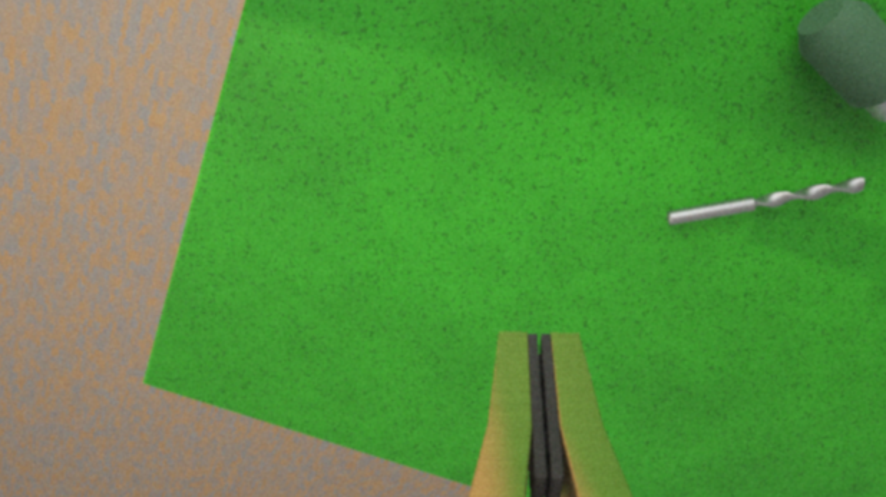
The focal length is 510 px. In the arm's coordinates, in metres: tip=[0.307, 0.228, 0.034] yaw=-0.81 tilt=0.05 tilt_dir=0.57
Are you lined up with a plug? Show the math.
Plug: at (860, 58)
Spot straight below the gripper: (522, 181)
Gap right in the image ≈ 0.103 m
Gap up in the image ≈ 0.057 m
Image right, in the arm's axes = (cos(yaw), sin(yaw)) = (cos(-0.81), sin(-0.81)) = (0.689, -0.724)
Image up, in the arm's axes = (-sin(yaw), cos(yaw)) = (0.724, 0.689)
Move = gap right × image right + gap up × image up = 0.103 × (0.689, -0.724) + 0.057 × (0.724, 0.689) = (0.112, -0.035) m
New position = tip + move = (0.307, 0.228) + (0.112, -0.035) = (0.419, 0.193) m
Distance to move = √(0.112² + (-0.035)²) = 0.117 m
Lined up (within 0.02 m)? 0.117 ≥ 0.02, so no
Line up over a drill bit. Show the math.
Drill bit: at (761, 201)
Spot straight below the gripper: (522, 181)
Gap right in the image ≈ 0.096 m
Gap up in the image ≈ -0.005 m
Image right, in the arm's axes = (cos(yaw), sin(yaw)) = (cos(-0.81), sin(-0.81)) = (0.689, -0.724)
Image up, in the arm's axes = (-sin(yaw), cos(yaw)) = (0.724, 0.689)
Move = gap right × image right + gap up × image up = 0.096 × (0.689, -0.724) + (-0.005) × (0.724, 0.689) = (0.063, -0.073) m
New position = tip + move = (0.307, 0.228) + (0.063, -0.073) = (0.370, 0.155) m
Distance to move = √(0.063² + (-0.073)²) = 0.096 m
Lined up before moving (within 0.02 m)? 0.096 ≥ 0.02, so no
